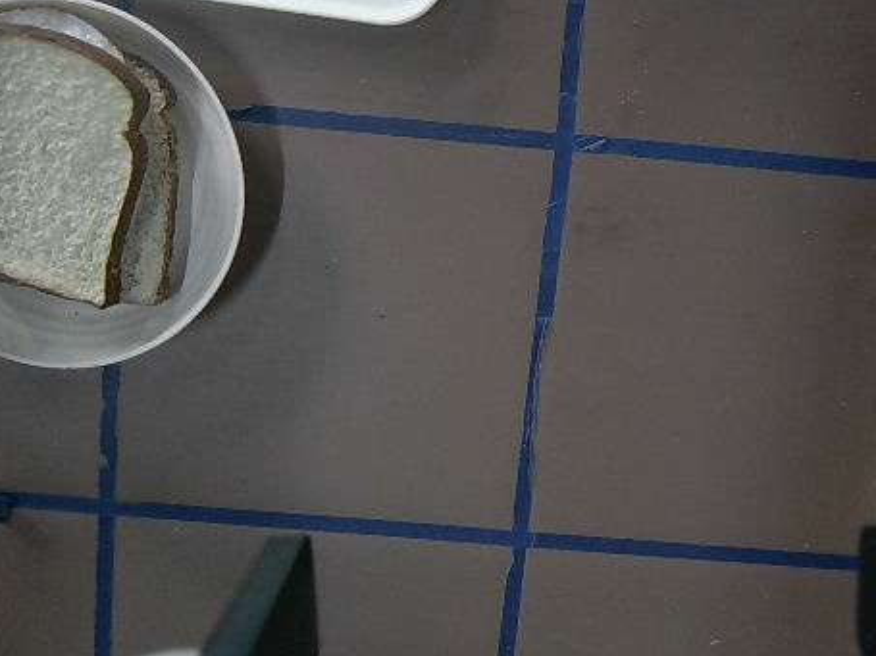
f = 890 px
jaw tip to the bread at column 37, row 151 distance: 0.399 m.
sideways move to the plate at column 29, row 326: Left 0.285 m.
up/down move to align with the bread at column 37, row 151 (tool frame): Up 0.071 m.
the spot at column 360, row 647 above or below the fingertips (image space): Below.
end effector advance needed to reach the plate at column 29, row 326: 0.339 m.
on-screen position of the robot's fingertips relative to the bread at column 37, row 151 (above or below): Below.
